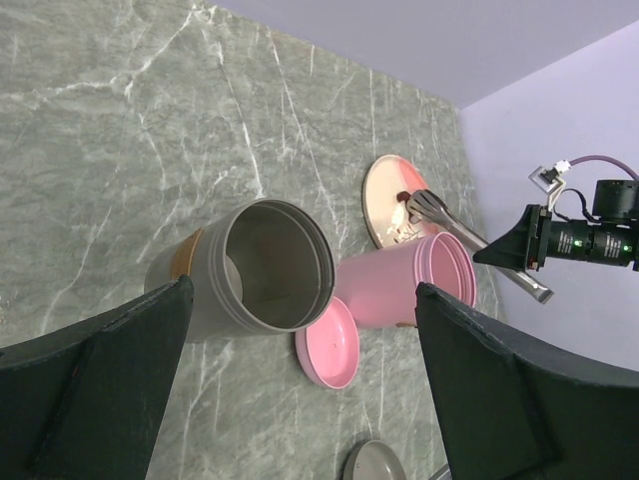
**Question:** In the actual world, the spot at pixel <400, 44> is how far from the spot at pixel <160, 252>?
A) 1.53 m
B) 0.93 m
C) 0.57 m
**Answer:** C

**Question:** Checking: how far is the spot at pixel <160, 252> from my camera right now?
A) 0.39 m
B) 0.05 m
C) 0.10 m
D) 0.20 m
**Answer:** A

**Question:** Could you check which is nearer to the camera, the spot at pixel <123, 385> or the spot at pixel <255, 87>?
A) the spot at pixel <255, 87>
B) the spot at pixel <123, 385>
**Answer:** B

**Question:** What's the distance from my viewpoint to the spot at pixel <279, 104>?
A) 0.26 m
B) 0.55 m
**Answer:** B

**Question:** What's the depth of the spot at pixel <274, 51> in this frame?
A) 1.25 m
B) 2.74 m
C) 6.02 m
D) 0.57 m
**Answer:** D

**Question:** Okay, the spot at pixel <400, 44> versus the spot at pixel <520, 358>: which one's closer to the camera?
A) the spot at pixel <520, 358>
B) the spot at pixel <400, 44>
**Answer:** A

